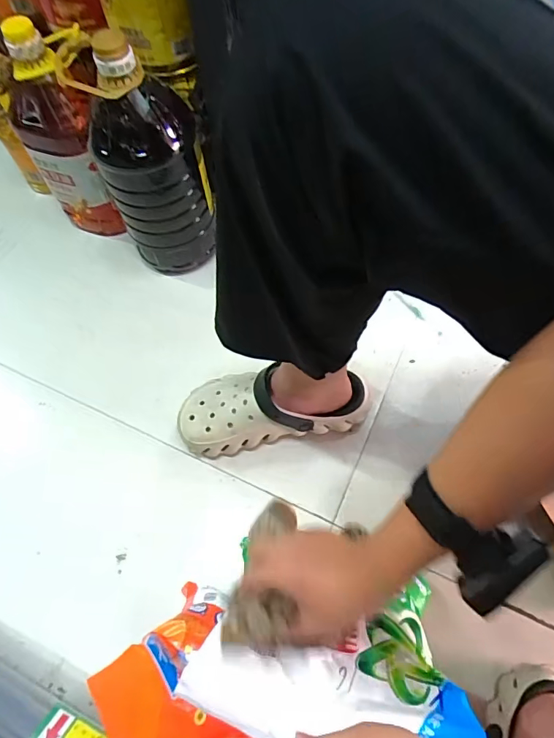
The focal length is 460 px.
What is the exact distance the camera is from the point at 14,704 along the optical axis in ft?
1.378

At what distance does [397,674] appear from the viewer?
448 mm

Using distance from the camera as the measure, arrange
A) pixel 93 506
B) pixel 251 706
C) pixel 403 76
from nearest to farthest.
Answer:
pixel 403 76, pixel 251 706, pixel 93 506

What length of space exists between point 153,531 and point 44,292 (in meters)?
0.497

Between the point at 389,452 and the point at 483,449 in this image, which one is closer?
the point at 483,449

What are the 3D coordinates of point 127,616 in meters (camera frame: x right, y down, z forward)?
(-0.190, 0.315, 0.580)

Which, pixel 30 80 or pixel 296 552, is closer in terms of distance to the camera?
pixel 296 552

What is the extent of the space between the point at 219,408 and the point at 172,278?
30.3 cm

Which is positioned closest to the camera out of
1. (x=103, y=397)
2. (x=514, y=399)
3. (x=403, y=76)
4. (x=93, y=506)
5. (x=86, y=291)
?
(x=403, y=76)

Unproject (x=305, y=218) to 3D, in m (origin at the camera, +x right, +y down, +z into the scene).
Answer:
(0.017, -0.092, 0.279)

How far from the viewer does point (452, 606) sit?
0.571m

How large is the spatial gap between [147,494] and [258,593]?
0.309 metres

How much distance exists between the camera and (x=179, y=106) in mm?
661

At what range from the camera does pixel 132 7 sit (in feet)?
2.156

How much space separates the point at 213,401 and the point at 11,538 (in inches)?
13.12

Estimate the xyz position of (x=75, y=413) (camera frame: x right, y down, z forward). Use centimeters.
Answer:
(-31.2, 6.9, 70.7)

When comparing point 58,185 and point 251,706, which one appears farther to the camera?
point 58,185

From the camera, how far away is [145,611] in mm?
583

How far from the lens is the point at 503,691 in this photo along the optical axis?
51.9 cm

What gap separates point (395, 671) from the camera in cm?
45.1

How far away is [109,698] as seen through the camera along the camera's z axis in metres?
0.378

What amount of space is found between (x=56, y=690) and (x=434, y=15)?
72.0cm

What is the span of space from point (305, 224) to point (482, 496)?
217mm
